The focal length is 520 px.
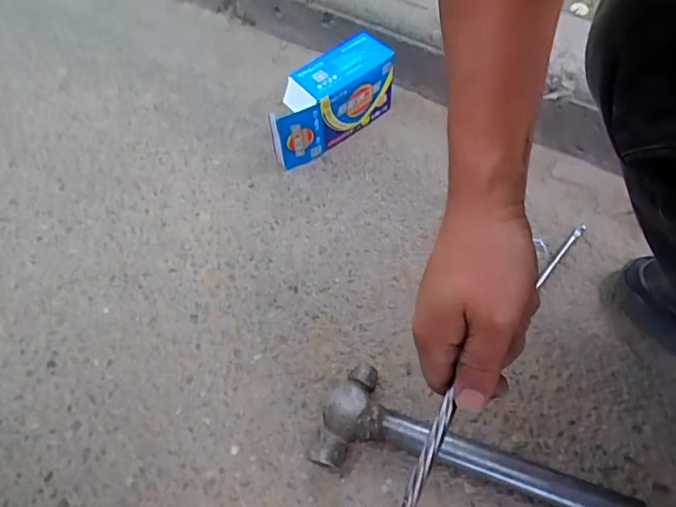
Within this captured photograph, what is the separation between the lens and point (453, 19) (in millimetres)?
272

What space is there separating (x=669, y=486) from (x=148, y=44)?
0.972 m

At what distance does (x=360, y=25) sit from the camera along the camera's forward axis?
2.574 ft

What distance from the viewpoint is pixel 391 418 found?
1.692 feet

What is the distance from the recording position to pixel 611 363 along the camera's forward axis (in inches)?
21.85

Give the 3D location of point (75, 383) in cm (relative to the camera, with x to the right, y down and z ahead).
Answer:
(-29.1, 14.6, 59.9)

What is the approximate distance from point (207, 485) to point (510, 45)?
1.582ft

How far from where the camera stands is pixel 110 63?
916 mm

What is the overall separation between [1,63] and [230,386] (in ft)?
2.410

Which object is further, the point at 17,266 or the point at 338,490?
the point at 17,266

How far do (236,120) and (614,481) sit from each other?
690mm

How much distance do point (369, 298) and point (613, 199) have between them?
0.358m

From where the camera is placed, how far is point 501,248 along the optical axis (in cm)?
25.8

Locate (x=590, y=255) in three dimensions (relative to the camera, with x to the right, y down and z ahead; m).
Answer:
(0.322, 0.002, 0.633)

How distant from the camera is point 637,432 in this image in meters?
0.512

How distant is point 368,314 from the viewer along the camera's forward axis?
0.622 meters

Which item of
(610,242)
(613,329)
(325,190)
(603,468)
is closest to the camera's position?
(603,468)

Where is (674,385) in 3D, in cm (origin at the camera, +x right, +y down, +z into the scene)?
(36.7, 14.4, 53.4)

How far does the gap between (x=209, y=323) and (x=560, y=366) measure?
0.408m

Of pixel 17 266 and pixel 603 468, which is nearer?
pixel 603 468

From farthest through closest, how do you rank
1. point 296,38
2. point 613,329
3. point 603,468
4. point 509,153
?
point 296,38 → point 613,329 → point 603,468 → point 509,153

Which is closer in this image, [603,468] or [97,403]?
[603,468]

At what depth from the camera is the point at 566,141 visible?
0.676 m
